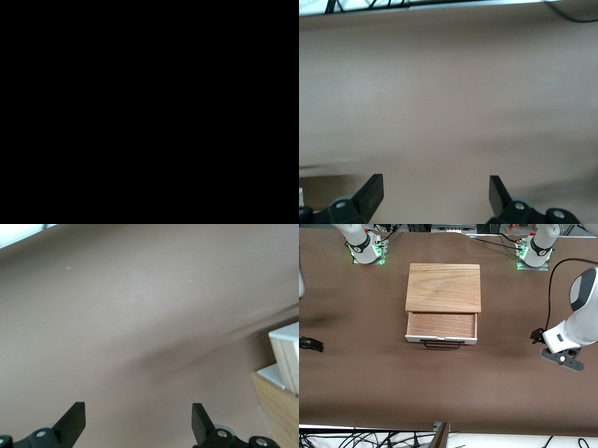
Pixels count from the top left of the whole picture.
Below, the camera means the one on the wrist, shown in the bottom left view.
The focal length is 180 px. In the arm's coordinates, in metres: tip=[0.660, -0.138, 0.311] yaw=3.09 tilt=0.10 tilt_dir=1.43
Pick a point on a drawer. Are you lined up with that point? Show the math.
Drawer: at (288, 359)
Going straight down, the gripper lands at: (148, 339)
Error right in the picture ≈ 0.287 m
Error up in the picture ≈ -0.026 m
Picture right, in the arm's axes = (cos(yaw), sin(yaw)) = (cos(3.09), sin(3.09)) = (-0.999, 0.052)
Picture up, in the arm's axes = (-sin(yaw), cos(yaw)) = (-0.052, -0.999)
Move = error right · picture right + error up · picture up = 0.287 · (-0.999, 0.052) + (-0.026) · (-0.052, -0.999) = (-0.285, 0.041) m
New position = tip + move = (0.660, -0.138) + (-0.285, 0.041) = (0.375, -0.097) m
Distance to move = √((-0.285)² + 0.041²) = 0.288 m
Lined up (within 0.02 m)? 0.288 ≥ 0.02, so no
